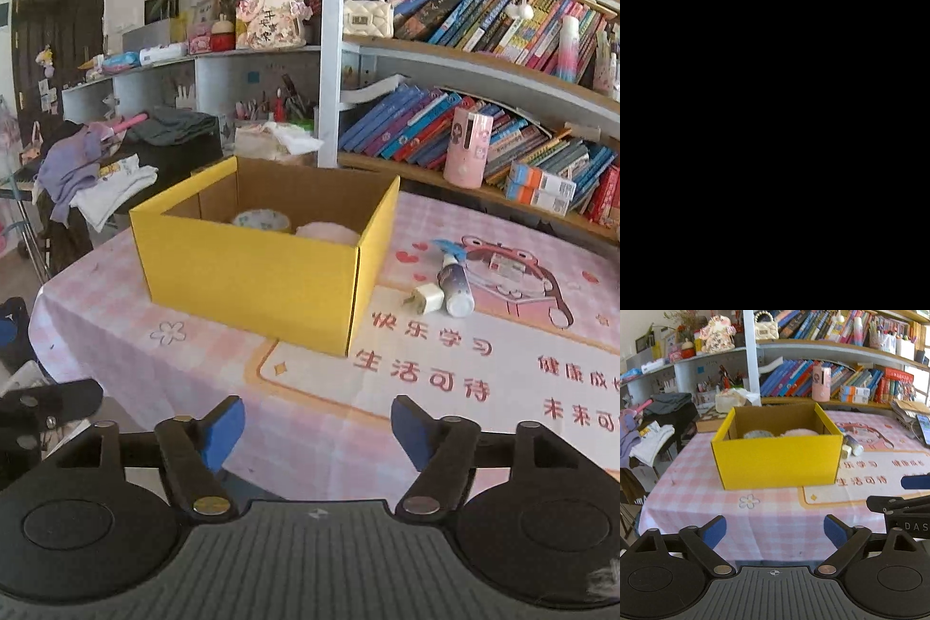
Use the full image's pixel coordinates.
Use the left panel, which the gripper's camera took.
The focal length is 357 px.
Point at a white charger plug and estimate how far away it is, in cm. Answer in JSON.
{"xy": [426, 299], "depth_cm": 37.8}
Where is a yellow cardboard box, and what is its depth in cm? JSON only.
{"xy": [252, 282], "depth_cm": 31.6}
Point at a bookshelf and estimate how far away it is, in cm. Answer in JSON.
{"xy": [495, 134], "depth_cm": 62.3}
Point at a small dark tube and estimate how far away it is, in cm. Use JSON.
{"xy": [455, 286], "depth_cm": 38.7}
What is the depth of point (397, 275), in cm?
45.7
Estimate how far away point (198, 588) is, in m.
0.04
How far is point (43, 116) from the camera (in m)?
1.41
